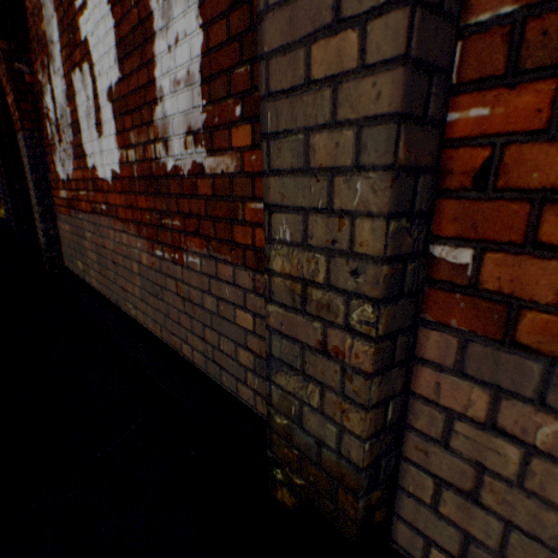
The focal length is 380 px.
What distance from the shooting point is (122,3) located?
2.23 meters

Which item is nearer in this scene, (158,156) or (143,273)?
(158,156)

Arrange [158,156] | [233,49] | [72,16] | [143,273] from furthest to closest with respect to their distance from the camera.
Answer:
[72,16]
[143,273]
[158,156]
[233,49]

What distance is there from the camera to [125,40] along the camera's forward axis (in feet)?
7.44

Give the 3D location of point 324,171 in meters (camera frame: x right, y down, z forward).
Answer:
(0.11, -0.25, 0.94)

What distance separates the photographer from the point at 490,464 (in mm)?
787

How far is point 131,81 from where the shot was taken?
2288 mm

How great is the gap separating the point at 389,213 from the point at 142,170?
1.93m

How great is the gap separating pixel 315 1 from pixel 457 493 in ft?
3.73

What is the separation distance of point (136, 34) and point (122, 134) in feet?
1.96

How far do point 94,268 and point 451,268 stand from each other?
11.9 ft

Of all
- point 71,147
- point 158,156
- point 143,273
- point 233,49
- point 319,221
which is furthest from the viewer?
point 71,147

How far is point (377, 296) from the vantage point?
861 millimetres

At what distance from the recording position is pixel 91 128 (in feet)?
10.0

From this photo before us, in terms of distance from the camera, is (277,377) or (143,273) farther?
(143,273)

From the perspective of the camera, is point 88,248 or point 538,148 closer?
point 538,148

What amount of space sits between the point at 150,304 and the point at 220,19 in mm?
1704

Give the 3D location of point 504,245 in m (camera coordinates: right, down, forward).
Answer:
(0.42, -0.06, 0.73)

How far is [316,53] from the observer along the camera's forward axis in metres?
0.90

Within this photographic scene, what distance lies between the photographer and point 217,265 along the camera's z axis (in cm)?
180

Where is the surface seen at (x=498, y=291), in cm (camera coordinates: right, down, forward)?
(42, 3, 74)

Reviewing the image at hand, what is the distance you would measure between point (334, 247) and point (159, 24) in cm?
163

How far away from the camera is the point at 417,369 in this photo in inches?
35.5
